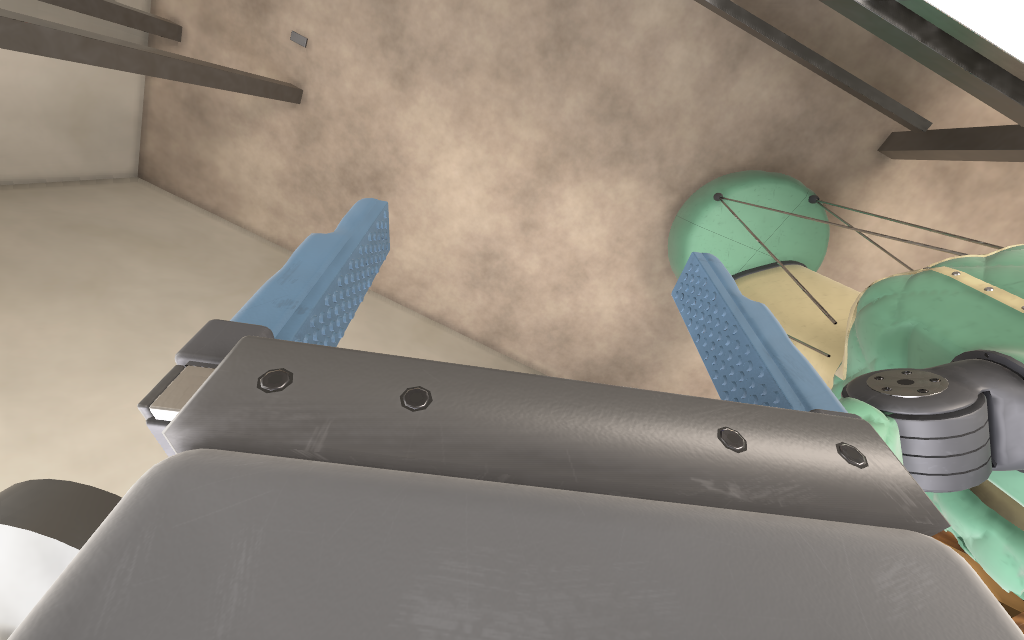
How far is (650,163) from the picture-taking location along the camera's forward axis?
1.571 m

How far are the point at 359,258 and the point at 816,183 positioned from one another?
1.940 m

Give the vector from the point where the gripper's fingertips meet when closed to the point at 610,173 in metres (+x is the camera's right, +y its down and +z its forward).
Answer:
(0.384, -0.561, 1.449)

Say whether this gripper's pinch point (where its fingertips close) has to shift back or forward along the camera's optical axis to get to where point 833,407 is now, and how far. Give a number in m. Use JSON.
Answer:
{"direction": "back", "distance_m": 0.058}

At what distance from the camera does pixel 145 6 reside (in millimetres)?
1517

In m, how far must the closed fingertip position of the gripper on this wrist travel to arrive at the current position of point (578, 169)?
1.588

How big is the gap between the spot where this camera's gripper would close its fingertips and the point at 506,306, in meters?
1.717

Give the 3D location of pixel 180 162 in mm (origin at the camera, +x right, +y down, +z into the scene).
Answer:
(-1460, -694, 1758)

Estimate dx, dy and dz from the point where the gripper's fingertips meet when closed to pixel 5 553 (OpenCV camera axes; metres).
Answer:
(-0.447, 0.228, 0.194)

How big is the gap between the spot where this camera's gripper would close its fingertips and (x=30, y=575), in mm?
531

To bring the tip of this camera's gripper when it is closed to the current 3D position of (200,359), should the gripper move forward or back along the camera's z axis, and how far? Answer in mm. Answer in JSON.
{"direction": "back", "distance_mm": 79}

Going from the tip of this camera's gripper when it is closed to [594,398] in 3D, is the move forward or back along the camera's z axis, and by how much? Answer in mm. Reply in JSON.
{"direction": "back", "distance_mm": 84}

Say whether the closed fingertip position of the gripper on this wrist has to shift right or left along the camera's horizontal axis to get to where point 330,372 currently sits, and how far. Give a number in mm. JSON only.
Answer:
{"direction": "left", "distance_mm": 38}

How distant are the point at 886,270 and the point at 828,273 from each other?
218mm

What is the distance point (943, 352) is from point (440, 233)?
1.574 meters

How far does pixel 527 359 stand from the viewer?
1963mm

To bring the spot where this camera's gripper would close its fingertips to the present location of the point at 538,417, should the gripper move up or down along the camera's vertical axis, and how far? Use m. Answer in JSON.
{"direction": "down", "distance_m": 0.041}

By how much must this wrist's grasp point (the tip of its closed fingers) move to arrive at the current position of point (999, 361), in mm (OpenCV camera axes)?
(588, 77, 339)

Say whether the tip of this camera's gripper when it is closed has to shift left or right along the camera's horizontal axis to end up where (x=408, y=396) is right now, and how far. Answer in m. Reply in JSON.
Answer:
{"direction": "left", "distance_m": 0.026}

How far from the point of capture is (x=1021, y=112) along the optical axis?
2.718ft
